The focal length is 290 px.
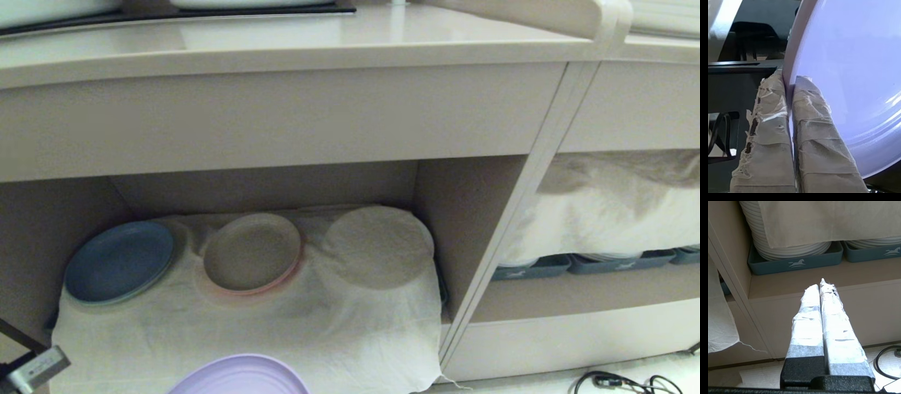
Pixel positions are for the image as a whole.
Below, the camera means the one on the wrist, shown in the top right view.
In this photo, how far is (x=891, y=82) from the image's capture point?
0.228m

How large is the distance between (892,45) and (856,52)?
0.033 meters

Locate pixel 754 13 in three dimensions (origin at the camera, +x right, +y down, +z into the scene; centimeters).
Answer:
(-9.2, -15.3, 52.2)

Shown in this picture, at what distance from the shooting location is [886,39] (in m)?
0.200

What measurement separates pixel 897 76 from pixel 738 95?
6.74 inches

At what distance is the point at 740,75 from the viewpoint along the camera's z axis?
0.311m

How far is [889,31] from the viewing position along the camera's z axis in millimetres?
197

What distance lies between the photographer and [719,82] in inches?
11.82

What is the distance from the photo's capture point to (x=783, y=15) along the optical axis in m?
0.549

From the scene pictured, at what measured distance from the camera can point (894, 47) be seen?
0.209 metres

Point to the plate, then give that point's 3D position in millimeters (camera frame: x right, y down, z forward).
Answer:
(900, 37), at (64, -40, 207)

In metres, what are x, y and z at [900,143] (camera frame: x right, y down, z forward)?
(0.076, 0.038, 0.242)

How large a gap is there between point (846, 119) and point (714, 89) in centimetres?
15.4

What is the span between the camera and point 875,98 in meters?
0.225
